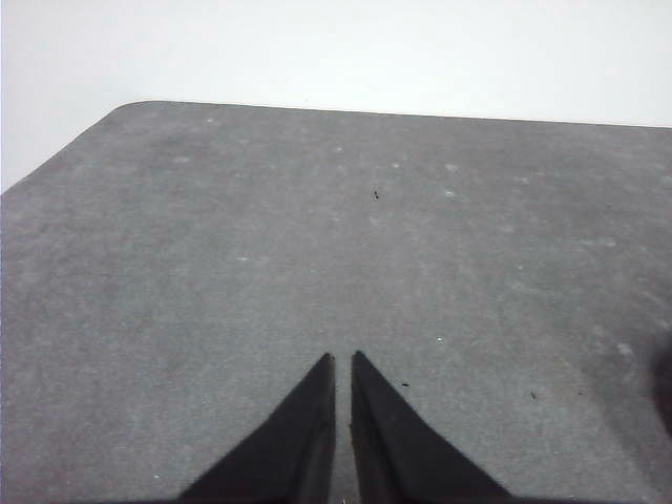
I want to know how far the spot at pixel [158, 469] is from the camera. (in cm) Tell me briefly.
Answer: The camera is 22.3 centimeters from the spot at pixel [158, 469].
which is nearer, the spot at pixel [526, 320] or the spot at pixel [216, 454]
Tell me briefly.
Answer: The spot at pixel [216, 454], by the look of it.
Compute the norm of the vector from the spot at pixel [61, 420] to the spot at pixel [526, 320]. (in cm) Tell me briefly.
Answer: Just about 28.5 centimeters.
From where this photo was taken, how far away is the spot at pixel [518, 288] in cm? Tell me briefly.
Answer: Somewhere near 36.1 centimeters.
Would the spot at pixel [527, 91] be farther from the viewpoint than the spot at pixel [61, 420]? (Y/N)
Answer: Y
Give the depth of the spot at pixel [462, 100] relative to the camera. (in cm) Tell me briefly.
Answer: It's roughly 71.4 centimeters from the lens.
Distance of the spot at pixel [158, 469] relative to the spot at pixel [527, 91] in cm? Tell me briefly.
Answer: That's roughly 69.3 centimeters.
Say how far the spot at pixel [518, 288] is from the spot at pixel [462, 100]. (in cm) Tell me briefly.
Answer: Roughly 43.8 centimeters.
